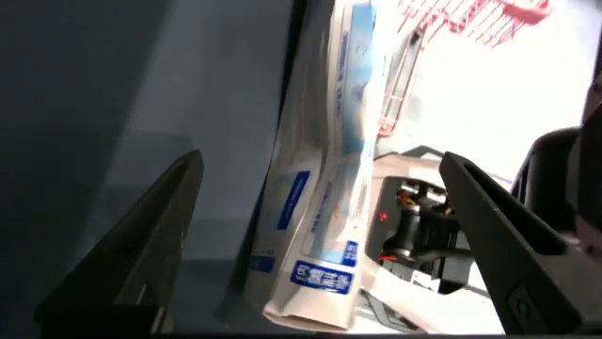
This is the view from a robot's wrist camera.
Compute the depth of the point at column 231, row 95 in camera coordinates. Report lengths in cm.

18.5

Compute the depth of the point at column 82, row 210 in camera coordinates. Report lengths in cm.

15.5

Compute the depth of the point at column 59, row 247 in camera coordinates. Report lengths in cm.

15.0

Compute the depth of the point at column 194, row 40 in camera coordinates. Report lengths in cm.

18.5

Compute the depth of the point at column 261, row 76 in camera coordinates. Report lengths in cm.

19.4

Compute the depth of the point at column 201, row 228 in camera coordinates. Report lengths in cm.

17.0

